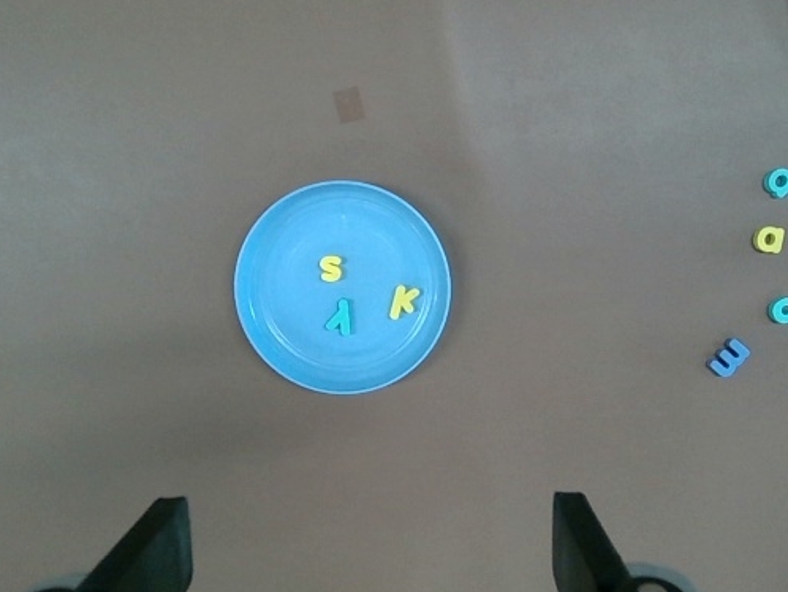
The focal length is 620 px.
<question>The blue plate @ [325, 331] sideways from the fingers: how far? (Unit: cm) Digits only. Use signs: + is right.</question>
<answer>-7.4</answer>
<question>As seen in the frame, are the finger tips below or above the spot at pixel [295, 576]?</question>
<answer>above</answer>
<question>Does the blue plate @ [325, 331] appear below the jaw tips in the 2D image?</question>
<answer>no</answer>
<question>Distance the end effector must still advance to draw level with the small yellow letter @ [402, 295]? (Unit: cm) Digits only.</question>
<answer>41.8</answer>
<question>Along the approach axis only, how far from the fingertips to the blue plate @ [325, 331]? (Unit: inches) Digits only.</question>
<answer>16.6</answer>
